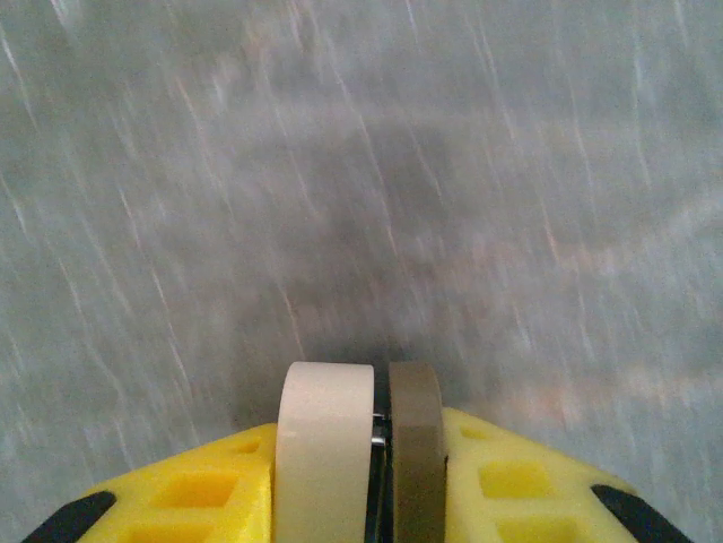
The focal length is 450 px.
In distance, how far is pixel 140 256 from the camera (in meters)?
0.09

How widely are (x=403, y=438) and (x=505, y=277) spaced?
3.9 cm

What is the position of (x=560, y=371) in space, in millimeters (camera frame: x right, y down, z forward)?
(43, 21, 92)

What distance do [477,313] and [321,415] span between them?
0.04m

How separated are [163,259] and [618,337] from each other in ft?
0.31

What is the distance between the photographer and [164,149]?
0.09 meters

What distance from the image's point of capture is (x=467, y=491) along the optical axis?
0.200 feet

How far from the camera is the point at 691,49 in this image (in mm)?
78

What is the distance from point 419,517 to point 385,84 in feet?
0.24

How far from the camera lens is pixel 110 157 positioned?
3.45 inches

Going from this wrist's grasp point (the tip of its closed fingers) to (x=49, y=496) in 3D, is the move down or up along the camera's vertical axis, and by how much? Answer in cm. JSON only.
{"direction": "down", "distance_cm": 1.8}

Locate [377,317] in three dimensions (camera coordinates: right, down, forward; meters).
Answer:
(0.004, 0.009, 0.092)

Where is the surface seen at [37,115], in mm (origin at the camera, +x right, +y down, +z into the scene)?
(-63, -31, 87)

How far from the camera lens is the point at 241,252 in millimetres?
90

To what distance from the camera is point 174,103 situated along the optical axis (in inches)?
3.34

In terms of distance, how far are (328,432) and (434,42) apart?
7.1cm

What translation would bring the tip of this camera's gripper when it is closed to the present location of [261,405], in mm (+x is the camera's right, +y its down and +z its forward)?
(-22, -6, 3)

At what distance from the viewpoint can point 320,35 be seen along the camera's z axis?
81 mm

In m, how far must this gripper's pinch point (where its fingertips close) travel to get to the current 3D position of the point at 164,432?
0.04

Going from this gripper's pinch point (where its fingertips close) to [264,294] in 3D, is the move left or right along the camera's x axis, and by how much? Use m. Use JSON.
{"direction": "left", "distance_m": 0.020}

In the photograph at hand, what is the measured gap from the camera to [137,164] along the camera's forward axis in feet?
0.29
